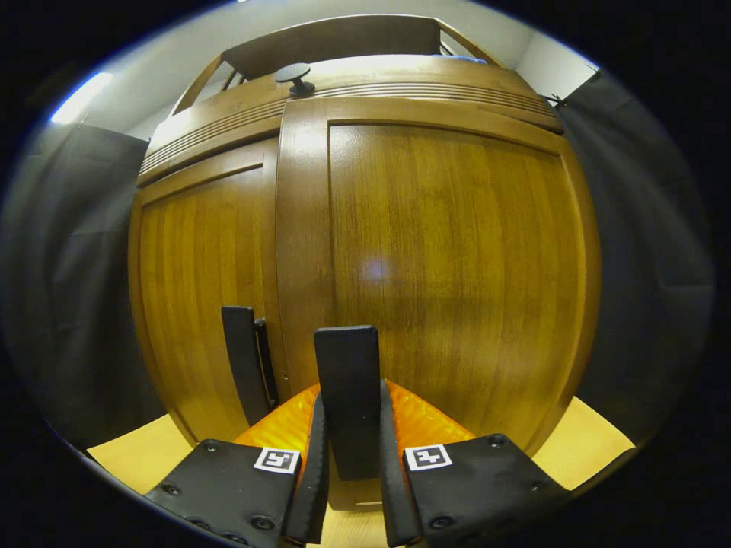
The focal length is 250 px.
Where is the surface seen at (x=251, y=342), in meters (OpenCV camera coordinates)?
(-0.071, 0.049, 0.136)

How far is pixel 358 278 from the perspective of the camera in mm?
143

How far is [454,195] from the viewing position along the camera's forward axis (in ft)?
0.467

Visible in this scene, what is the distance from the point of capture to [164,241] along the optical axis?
0.170m

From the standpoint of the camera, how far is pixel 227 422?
7.05 inches

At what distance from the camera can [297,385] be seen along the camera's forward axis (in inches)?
5.36

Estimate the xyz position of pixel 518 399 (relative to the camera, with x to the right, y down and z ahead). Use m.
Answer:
(0.136, 0.122, 0.154)

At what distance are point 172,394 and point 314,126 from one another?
338mm

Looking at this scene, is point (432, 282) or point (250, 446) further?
point (432, 282)

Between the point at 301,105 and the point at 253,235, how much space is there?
0.119 metres

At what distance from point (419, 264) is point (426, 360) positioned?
7.1 cm

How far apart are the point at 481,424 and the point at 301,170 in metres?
0.261

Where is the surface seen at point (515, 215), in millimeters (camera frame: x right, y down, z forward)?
(107, -47, 144)

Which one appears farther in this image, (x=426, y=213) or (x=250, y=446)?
(x=426, y=213)

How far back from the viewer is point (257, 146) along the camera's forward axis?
0.159 meters

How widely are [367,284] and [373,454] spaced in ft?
0.368

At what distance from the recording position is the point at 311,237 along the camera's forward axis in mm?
136

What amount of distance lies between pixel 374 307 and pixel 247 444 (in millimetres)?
108

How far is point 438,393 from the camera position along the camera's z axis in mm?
151

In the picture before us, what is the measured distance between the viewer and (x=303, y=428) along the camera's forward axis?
0.081 m
